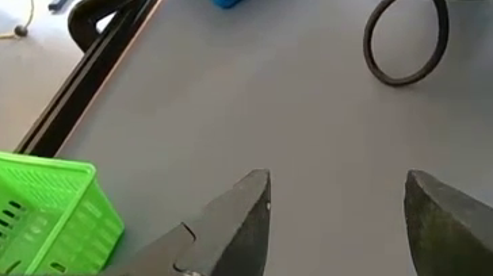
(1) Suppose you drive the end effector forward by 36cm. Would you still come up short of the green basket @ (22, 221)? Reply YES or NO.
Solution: NO
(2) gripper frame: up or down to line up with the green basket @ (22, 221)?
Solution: down
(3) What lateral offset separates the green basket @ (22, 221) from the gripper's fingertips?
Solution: left: 21.3cm
